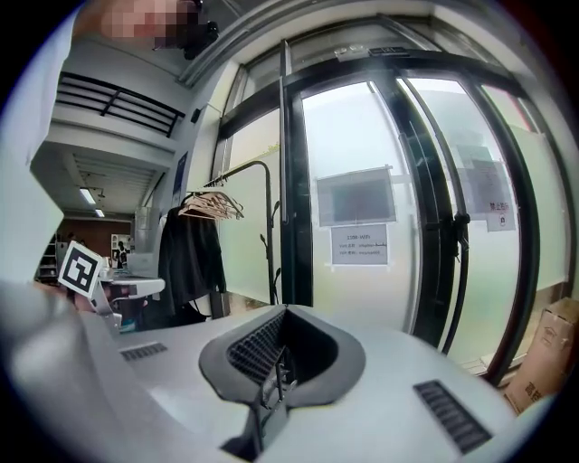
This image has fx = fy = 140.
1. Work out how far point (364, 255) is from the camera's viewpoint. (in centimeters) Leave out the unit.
66.1
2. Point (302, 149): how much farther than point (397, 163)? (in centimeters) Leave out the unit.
26.7
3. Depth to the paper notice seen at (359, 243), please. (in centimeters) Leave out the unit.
67.6
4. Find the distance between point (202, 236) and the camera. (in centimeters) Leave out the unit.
92.4
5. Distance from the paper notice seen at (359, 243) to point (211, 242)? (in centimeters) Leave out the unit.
104.5
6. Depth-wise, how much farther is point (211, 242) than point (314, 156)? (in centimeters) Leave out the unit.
17.9
